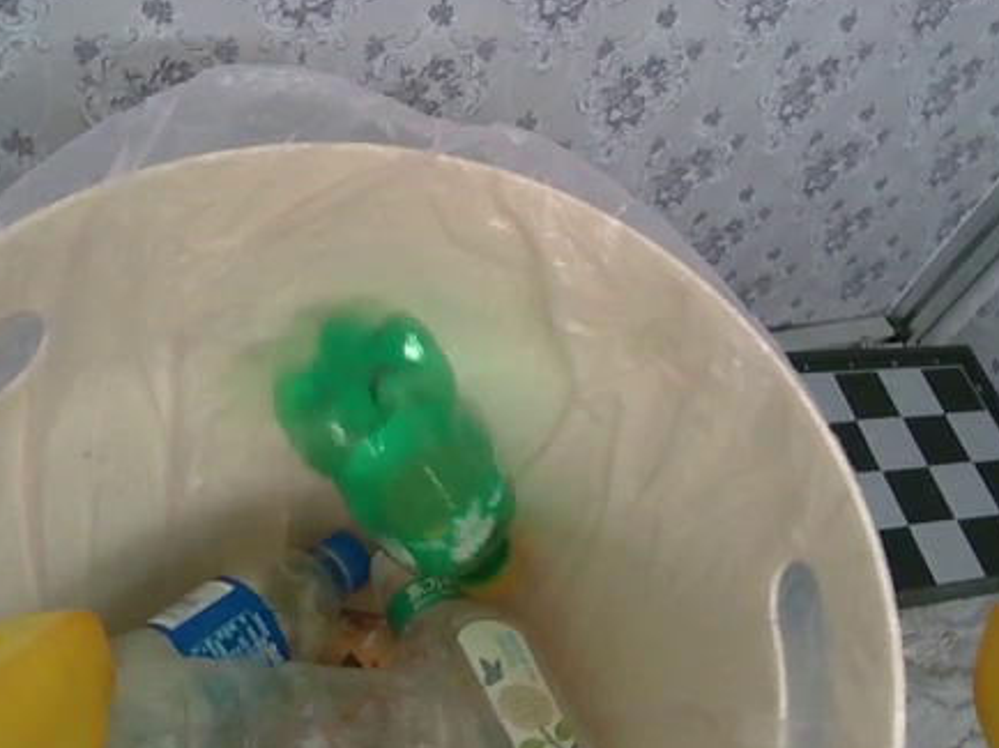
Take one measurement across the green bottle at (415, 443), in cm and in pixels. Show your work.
True size: about 6.2 cm
Edges: (337, 487), (472, 412)
Apparent size = sqrt((472 - 337)^2 + (487 - 412)^2) = 154 px
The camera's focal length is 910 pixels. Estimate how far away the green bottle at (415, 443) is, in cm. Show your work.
Depth = focal length * true size / apparent size = 910 * 6.2 / 154 = 36.6 cm
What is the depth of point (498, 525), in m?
0.361
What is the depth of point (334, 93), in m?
0.287
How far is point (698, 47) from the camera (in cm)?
46.3
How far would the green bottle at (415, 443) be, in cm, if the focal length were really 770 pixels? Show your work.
Depth = focal length * true size / apparent size = 770 * 6.2 / 154 = 31.0 cm
